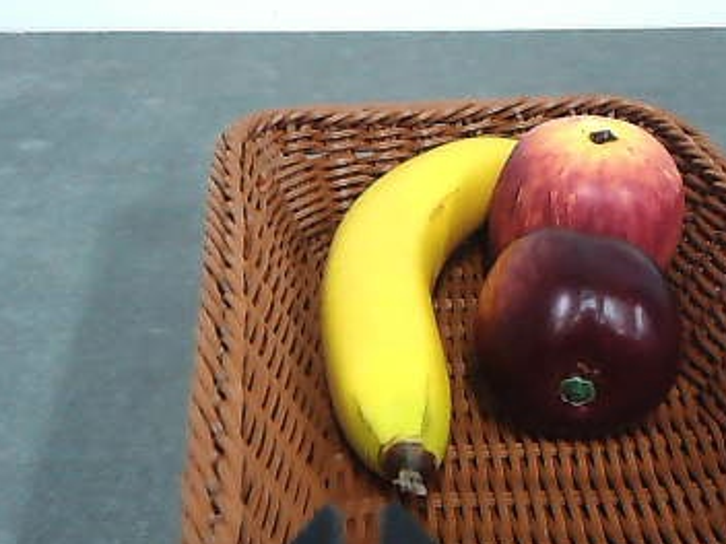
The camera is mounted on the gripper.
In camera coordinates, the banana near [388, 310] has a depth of 294 millimetres.
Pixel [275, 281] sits 323 millimetres from the camera.
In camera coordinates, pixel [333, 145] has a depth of 404 millimetres.
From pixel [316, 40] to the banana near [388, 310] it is 452 millimetres.
